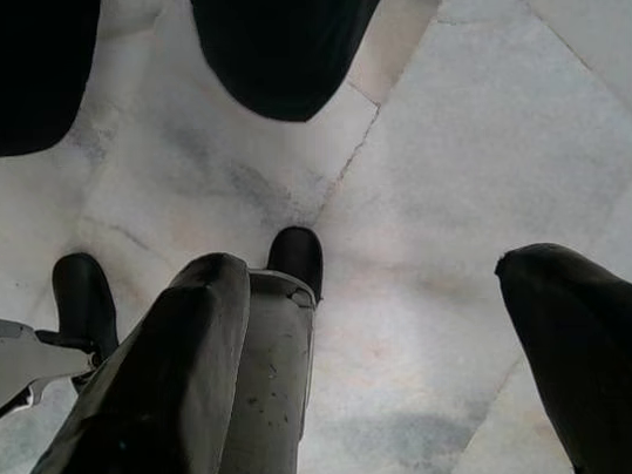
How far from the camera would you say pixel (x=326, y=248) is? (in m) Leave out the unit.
0.629

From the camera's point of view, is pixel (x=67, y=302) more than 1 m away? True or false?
false

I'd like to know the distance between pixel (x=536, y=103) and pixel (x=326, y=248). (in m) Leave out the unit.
0.327

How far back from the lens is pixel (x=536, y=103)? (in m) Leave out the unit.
0.605

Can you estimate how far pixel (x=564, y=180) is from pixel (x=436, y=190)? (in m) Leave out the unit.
0.168

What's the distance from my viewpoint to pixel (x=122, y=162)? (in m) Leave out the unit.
0.607

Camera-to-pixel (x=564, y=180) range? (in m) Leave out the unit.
0.620

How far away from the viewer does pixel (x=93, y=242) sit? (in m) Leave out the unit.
0.629

